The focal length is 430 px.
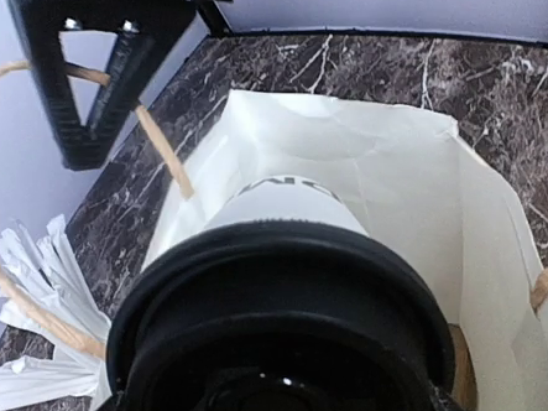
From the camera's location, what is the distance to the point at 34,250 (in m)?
0.347

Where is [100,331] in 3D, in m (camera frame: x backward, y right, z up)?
(-0.341, -0.151, -0.111)

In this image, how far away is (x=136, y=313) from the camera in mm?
92

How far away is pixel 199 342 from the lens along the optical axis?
7.9 centimetres

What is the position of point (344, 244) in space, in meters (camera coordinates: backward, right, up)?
(-0.086, 0.014, -0.008)

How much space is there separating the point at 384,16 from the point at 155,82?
0.446 meters

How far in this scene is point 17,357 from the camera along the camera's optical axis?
549 millimetres

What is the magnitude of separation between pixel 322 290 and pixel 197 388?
3.4cm

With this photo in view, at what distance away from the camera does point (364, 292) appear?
8.6cm

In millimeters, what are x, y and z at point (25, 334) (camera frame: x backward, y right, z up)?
(-569, -389, -206)

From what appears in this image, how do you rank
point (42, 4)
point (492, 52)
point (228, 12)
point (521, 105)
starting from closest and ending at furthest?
point (42, 4), point (521, 105), point (492, 52), point (228, 12)

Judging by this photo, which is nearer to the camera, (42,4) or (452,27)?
(42,4)

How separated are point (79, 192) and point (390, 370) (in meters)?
0.727

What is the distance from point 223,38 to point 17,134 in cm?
42.5

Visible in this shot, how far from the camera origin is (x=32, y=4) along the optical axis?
4.26 inches

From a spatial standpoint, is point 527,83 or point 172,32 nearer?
point 172,32

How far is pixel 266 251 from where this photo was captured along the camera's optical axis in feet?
0.283

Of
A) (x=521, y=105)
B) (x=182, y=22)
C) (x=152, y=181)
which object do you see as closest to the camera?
(x=182, y=22)

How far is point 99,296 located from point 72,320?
0.888 ft

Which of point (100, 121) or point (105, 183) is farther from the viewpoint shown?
point (105, 183)

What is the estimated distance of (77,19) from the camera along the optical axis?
12.1 cm

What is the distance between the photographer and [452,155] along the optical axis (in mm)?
207

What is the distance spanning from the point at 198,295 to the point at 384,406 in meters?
0.047
